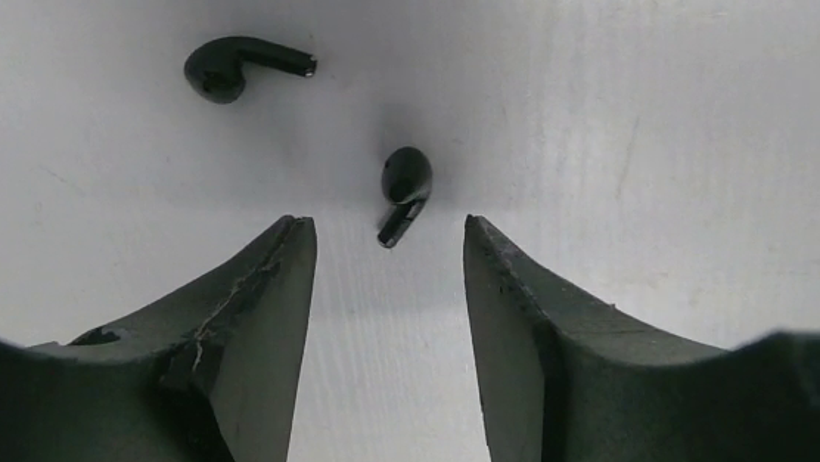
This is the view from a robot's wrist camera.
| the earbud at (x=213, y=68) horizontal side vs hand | Left. |
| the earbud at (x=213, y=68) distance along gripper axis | 3 cm. |
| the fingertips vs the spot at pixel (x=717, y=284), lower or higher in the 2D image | Higher. |
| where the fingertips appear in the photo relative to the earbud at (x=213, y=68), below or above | Below. |
